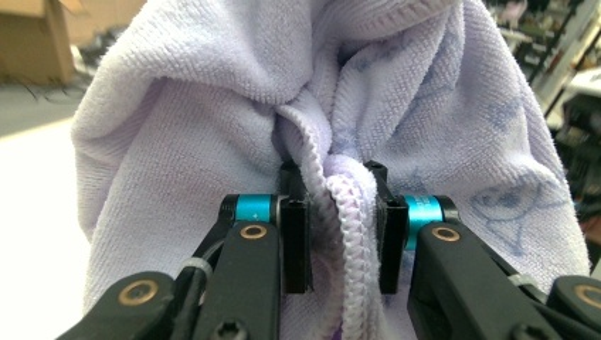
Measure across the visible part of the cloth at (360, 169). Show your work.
Actual size ≈ 16.1 cm
Edge pixels: (78, 169), (560, 169)
Size in pixels = 560 - 78 = 482 px
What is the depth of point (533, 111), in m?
0.106
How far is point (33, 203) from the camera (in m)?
0.260
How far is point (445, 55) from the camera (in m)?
0.098
